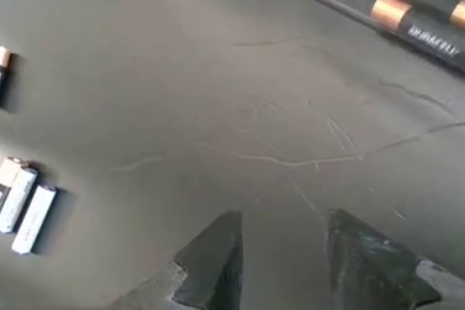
Input: Pushing the silvery-white battery seen at (45, 194) leftward: does that bring it nearer the image centre?
a: no
b: yes
Output: a
Input: If a robot asked for the item further right, in the camera's view, chose wrongly, which did it take, the copper-topped battery seen at (390, 9) or the silvery-white battery seen at (45, 194)?
a: the copper-topped battery
b: the silvery-white battery
Output: b
Input: After a horizontal flip of this photo, the gripper would be on which side of the copper-topped battery seen at (390, 9): left or right?
a: left
b: right
Output: b
